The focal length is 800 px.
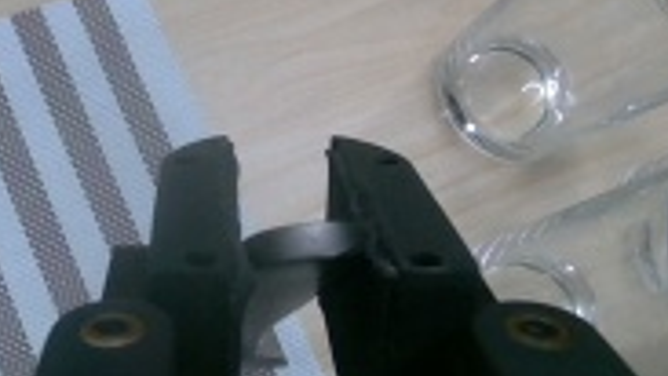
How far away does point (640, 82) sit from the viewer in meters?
0.243

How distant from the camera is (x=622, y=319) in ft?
0.687

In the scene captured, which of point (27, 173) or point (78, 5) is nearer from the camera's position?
point (27, 173)

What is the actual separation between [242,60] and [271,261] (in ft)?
0.665

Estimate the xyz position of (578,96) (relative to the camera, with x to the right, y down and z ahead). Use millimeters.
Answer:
(75, -29, 263)

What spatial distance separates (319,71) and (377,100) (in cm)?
2.5

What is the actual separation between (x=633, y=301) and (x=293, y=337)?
4.21 inches

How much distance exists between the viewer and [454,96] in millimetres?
306

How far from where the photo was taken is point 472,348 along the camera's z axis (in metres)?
0.078

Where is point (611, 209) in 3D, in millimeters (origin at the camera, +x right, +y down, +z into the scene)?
(71, 5, 220)

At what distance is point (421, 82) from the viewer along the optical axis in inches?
12.29

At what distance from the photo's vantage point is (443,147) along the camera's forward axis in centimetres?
30.8

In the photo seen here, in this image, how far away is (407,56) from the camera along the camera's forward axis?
0.313 metres

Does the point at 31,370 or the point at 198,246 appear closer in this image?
the point at 198,246

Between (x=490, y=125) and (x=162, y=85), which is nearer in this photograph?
(x=162, y=85)

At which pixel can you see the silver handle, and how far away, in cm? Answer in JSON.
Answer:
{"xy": [290, 253], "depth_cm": 9.3}

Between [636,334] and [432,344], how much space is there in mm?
139

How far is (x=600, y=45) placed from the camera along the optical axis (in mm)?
238
